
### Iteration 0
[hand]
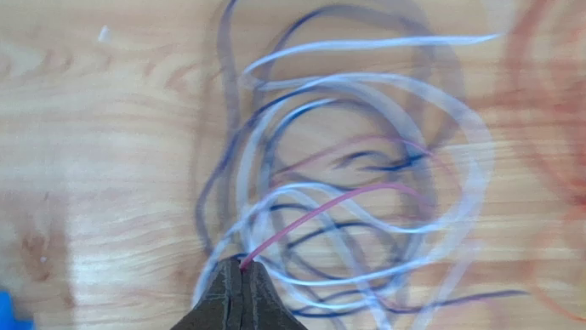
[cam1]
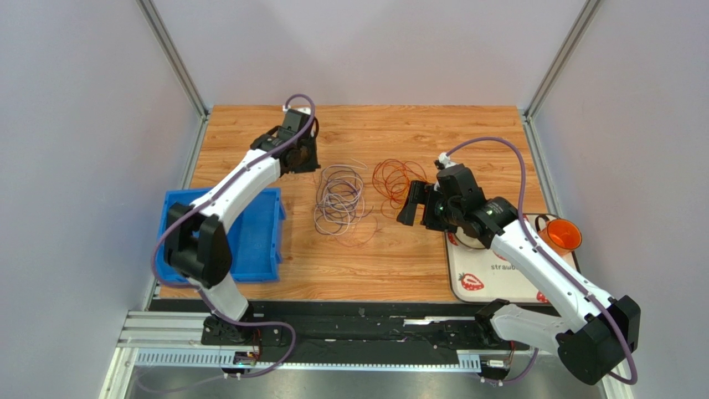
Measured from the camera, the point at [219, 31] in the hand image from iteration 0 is 28.1cm away.

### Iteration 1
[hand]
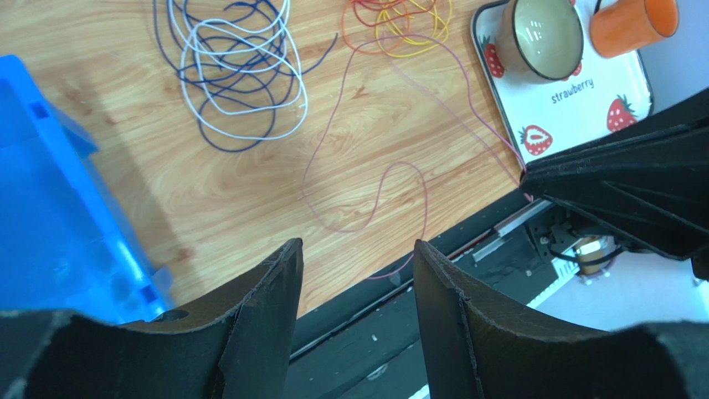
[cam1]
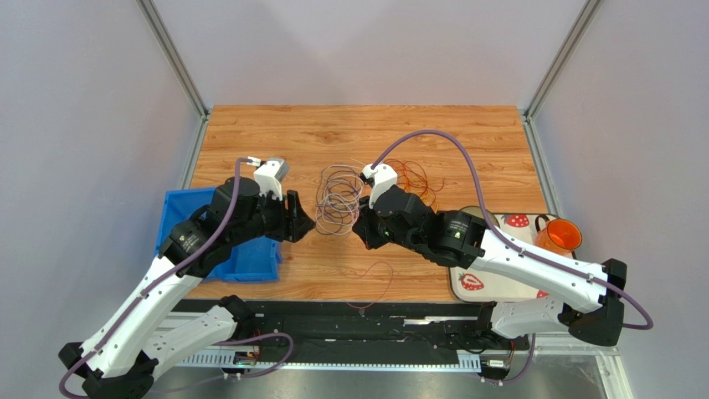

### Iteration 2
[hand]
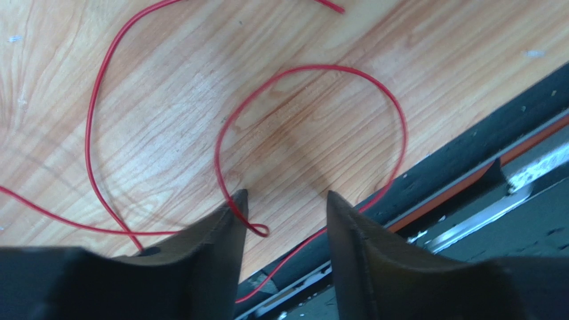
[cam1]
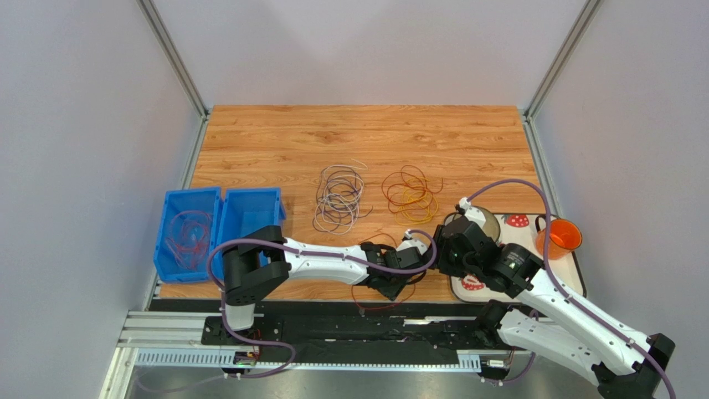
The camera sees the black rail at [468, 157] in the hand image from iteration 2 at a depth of 15.9cm.
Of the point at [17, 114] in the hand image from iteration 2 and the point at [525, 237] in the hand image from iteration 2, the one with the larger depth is the point at [525, 237] in the hand image from iteration 2.
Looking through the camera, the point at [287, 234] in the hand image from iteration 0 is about 30.2cm away.
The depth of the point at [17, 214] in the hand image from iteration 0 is 26.9cm.
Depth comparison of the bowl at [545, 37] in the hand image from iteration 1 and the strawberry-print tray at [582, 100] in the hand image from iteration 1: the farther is the strawberry-print tray.
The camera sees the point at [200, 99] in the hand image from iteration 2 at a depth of 13.0cm.
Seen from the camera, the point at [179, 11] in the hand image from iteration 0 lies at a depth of 27.6cm.
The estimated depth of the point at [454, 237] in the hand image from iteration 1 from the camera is 48.9cm.
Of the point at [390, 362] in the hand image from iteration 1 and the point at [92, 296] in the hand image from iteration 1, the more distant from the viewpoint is the point at [390, 362] in the hand image from iteration 1.
